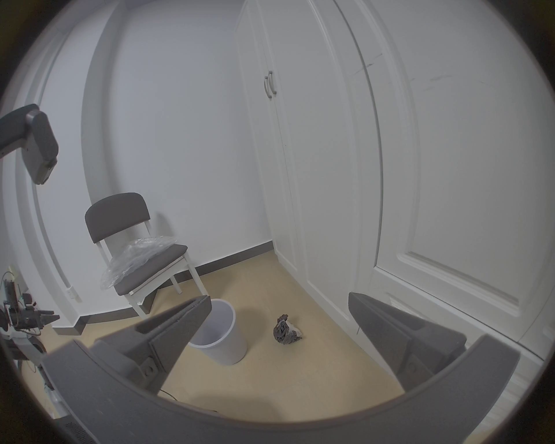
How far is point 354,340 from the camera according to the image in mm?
487

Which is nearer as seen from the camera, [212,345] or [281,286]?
[212,345]

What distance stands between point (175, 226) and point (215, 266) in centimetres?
46.0

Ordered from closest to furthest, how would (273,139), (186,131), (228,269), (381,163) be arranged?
1. (381,163)
2. (273,139)
3. (186,131)
4. (228,269)

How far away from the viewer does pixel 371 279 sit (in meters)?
0.335

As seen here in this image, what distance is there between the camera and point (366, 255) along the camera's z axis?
0.341m

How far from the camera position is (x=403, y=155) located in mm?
195

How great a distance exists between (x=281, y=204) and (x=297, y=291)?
0.534m

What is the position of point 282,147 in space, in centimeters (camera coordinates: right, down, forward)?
(2.0, -30.7, 56.6)

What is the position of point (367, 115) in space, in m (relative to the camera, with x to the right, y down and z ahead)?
(0.176, -0.210, 0.222)

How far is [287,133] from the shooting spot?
1.633 ft

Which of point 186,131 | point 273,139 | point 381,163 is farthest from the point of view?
point 186,131

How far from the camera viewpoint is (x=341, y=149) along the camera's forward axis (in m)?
0.319

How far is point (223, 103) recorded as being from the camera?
0.883 meters

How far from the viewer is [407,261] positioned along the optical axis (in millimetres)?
238

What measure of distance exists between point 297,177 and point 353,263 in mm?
351

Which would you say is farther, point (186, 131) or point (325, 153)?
point (186, 131)

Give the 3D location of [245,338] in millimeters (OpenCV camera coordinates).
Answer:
(-153, 559, 598)

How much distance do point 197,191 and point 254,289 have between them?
79.3 centimetres

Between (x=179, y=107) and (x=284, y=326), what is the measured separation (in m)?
1.440

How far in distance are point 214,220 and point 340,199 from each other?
3.164ft

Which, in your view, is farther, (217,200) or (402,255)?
(217,200)

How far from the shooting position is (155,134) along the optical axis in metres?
0.753
